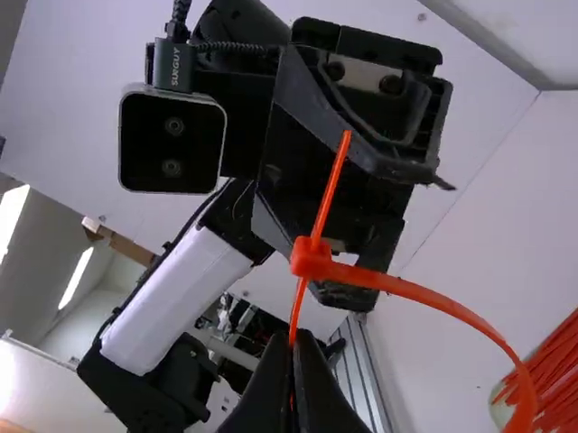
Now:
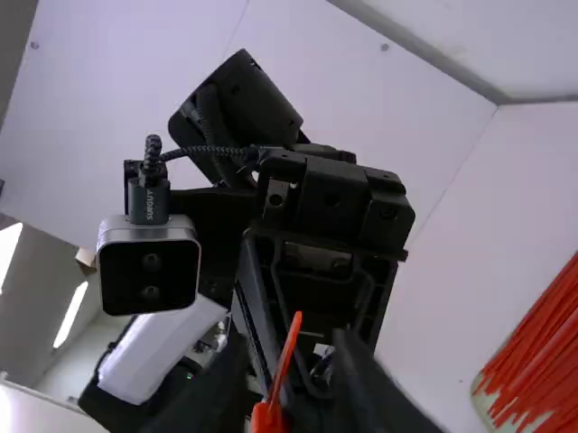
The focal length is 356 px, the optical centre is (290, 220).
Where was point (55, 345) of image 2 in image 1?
[60, 307]
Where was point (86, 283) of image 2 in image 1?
[91, 249]
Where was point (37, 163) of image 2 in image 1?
[38, 123]
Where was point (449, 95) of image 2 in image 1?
[486, 75]
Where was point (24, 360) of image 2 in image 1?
[29, 320]
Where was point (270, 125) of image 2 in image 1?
moved
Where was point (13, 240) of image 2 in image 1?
[20, 202]
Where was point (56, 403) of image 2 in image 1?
[57, 363]
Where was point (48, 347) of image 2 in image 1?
[52, 308]
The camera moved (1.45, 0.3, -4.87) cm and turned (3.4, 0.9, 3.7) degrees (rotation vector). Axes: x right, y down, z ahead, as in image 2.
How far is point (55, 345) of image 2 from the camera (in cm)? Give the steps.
Match in image 1: (60, 307)
Lens distortion: small
Without the rotation = (60, 307) rotated by (-3.4, -0.9, -3.7) degrees = (55, 346)
Parallax in y = 346 − 345 = 1 px, too small to triangulate
Depth by eye ≈ 406.7 cm
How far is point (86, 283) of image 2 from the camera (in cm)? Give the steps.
Match in image 1: (91, 249)
Lens distortion: small
Without the rotation = (91, 249) rotated by (-3.4, -0.9, -3.7) degrees = (85, 284)
Parallax in x = 85 − 86 = -1 px, too small to triangulate
Depth by eye ≈ 410.1 cm
